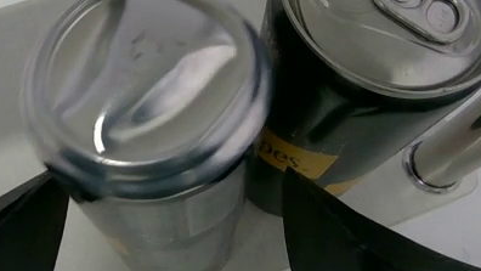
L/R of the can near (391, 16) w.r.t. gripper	Right
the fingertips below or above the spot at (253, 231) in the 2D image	Above
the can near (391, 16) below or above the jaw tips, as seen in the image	Above
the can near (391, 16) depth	112 millimetres
